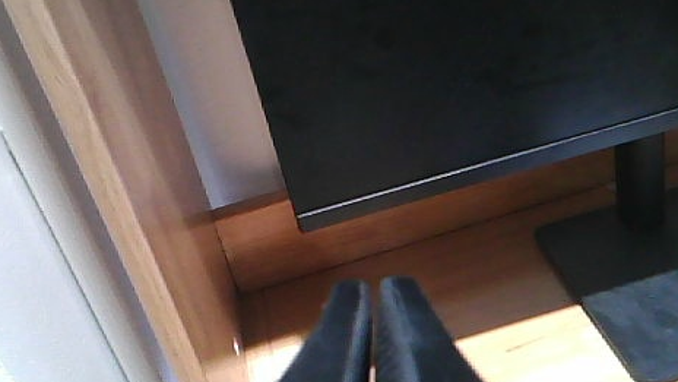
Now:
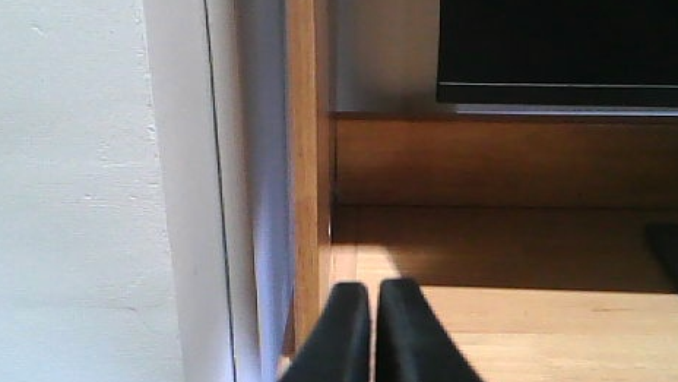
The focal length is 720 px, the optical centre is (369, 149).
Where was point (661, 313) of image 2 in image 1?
[567, 335]
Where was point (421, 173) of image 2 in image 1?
[314, 242]
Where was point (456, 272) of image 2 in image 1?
hidden
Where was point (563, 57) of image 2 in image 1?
[409, 156]
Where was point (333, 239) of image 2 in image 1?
[245, 343]
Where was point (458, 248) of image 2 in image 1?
hidden
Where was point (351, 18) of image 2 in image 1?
[196, 115]
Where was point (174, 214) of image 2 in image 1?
out of view
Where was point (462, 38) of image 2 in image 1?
[306, 168]
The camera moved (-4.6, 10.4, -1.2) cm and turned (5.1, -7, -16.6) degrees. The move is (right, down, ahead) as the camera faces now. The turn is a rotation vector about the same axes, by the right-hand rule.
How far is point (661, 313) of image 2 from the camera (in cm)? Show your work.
Same point in image 1: (567, 335)
Lens distortion: small
Without the rotation = (567, 335) rotated by (-5.1, 7, 16.6) degrees = (595, 479)
Parallax in y = 479 - 313 = 166 px
Pixels from centre = 479 - 149 = 330 px
Depth = (focal length * move down - pixels from centre * move ahead) / parallax = (720 * 10.4 - 330 * (-1.2)) / 166 = (7488 - (-396)) / 166 = 7884 / 166 = 47.5 cm
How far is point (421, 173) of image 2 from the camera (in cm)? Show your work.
Same point in image 1: (314, 242)
Lens distortion: small
Without the rotation = (314, 242) rotated by (-5.1, 7, 16.6) degrees = (367, 300)
Parallax in y = 300 - 173 = 127 px
Pixels from centre = 300 - 149 = 151 px
Depth = (focal length * move down - pixels from centre * move ahead) / parallax = (720 * 10.4 - 151 * (-1.2)) / 127 = (7488 - (-181.2)) / 127 = 7669.2 / 127 = 60.4 cm
